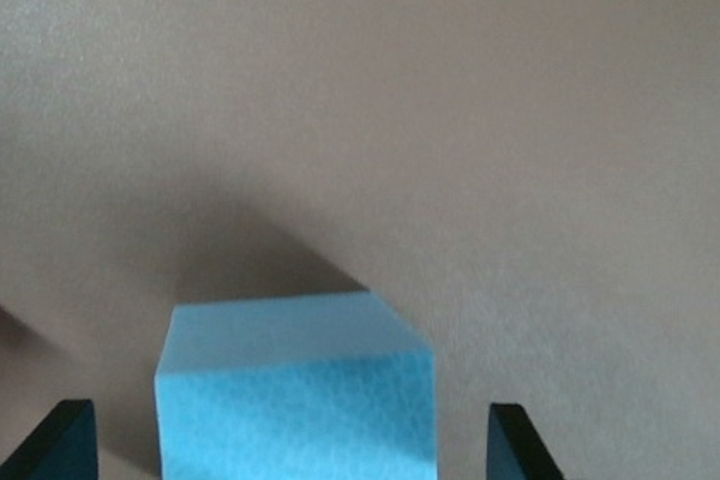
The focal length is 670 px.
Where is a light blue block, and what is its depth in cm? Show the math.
Location: (295, 403)
Opposite edges: (161, 449), (434, 441)
Size in pixels = √((434 - 161)² + (449 - 441)²) = 273 px
Physical size ≈ 5.9 cm
Distance from the camera = focal length · physical size / size in pixels = 670 · 5.9 / 273 = 14.5 cm
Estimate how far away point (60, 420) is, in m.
0.138
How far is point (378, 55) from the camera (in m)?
0.200
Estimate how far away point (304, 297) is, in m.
0.200
